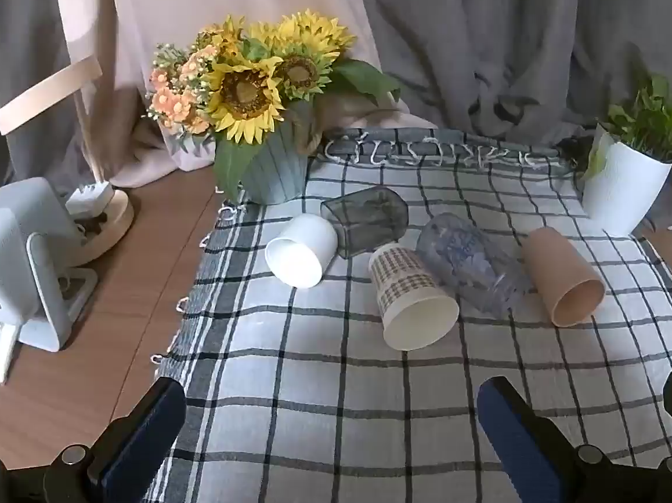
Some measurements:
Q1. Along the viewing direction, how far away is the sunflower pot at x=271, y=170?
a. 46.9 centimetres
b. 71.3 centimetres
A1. a

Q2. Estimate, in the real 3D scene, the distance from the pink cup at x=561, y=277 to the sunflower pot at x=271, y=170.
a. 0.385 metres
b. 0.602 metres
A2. a

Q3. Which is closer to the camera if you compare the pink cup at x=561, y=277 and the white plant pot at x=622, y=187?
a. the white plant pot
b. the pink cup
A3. b

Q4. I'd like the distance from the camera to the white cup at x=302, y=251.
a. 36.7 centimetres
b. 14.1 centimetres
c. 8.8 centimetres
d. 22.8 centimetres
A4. a

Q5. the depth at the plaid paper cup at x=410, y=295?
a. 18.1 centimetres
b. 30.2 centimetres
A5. b

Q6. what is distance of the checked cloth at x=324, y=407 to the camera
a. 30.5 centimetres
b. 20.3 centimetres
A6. a

